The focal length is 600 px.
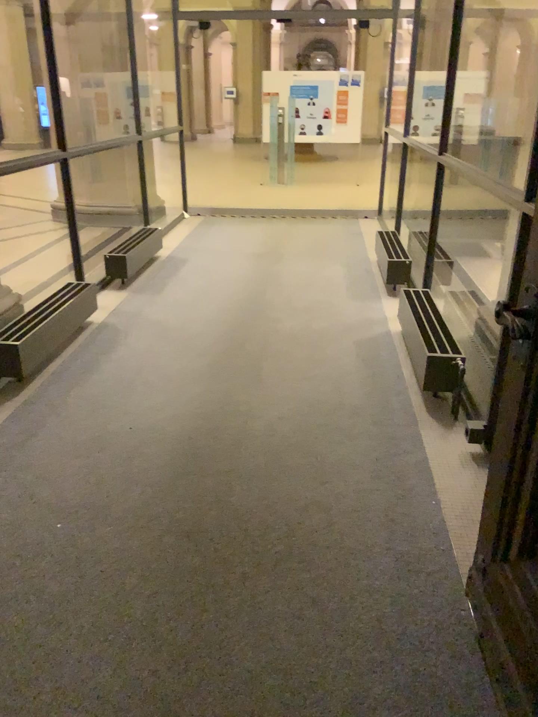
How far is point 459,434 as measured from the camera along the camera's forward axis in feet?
9.75

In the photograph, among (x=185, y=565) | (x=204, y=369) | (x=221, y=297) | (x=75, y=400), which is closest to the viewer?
(x=185, y=565)

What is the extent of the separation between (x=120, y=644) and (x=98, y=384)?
1878 millimetres

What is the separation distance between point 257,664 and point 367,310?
3147 millimetres

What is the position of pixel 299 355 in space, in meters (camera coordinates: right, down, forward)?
(0.20, 0.03, 3.81)

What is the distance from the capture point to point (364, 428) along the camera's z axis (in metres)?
2.99

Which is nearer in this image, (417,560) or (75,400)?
(417,560)

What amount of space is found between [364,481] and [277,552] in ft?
1.90

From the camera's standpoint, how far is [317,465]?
270cm

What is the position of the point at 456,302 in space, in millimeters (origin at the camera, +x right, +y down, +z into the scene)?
(1414, -361, 4453)

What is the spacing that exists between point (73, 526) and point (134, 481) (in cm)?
35

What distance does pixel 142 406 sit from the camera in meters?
3.21

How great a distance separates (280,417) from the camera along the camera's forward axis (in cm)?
309

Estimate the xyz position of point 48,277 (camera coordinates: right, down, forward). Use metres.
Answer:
(-1.74, -0.58, 4.70)

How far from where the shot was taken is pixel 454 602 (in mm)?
1957

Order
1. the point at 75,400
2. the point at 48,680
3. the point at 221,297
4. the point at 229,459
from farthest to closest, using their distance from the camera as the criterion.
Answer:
1. the point at 221,297
2. the point at 75,400
3. the point at 229,459
4. the point at 48,680

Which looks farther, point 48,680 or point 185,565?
point 185,565

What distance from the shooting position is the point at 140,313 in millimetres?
4523

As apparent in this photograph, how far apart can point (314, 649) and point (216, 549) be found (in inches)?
21.4

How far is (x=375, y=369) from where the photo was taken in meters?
3.62

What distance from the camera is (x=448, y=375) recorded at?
10.3ft

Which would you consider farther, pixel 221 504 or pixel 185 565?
pixel 221 504

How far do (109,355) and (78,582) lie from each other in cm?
199
